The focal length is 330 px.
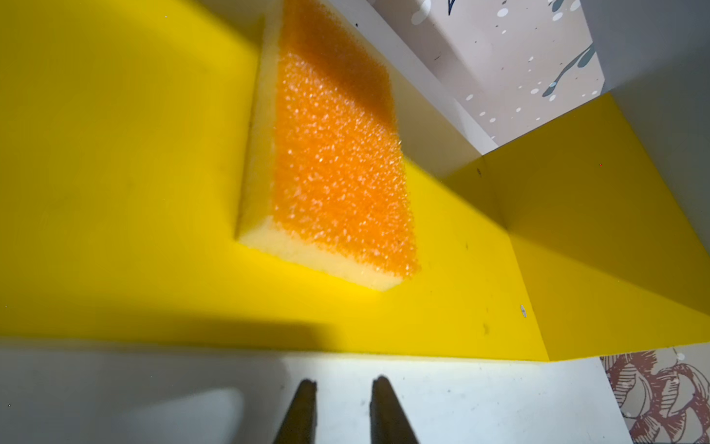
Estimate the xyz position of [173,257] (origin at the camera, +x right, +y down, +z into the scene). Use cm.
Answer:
(-4.6, 0.8, 8.2)

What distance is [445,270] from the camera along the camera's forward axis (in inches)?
7.86

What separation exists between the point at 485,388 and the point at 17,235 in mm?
230

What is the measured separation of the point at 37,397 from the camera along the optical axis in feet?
0.216

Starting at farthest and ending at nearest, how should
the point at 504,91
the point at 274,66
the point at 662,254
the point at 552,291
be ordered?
1. the point at 504,91
2. the point at 552,291
3. the point at 662,254
4. the point at 274,66

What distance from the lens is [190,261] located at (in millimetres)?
86

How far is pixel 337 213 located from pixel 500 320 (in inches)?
7.11

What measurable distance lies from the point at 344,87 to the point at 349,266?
2.78 inches

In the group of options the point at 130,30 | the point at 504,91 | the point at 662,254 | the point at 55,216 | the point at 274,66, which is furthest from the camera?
the point at 504,91

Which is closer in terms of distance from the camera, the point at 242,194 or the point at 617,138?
the point at 242,194

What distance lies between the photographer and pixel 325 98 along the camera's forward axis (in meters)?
0.125

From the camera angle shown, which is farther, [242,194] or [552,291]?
[552,291]

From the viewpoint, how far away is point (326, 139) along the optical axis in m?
0.117

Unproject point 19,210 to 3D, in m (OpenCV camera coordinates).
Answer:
(-0.066, -0.002, 0.062)

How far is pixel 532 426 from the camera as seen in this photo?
247 millimetres

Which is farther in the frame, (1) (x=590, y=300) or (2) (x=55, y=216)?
(1) (x=590, y=300)

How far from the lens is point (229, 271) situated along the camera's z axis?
9.3 cm

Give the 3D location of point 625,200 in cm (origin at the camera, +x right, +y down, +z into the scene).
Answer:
(21.6, -1.7, 27.2)

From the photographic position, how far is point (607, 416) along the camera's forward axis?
0.424 m

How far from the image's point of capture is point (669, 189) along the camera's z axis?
0.254 metres

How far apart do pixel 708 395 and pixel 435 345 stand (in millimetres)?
565

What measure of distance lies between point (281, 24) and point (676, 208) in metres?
0.300
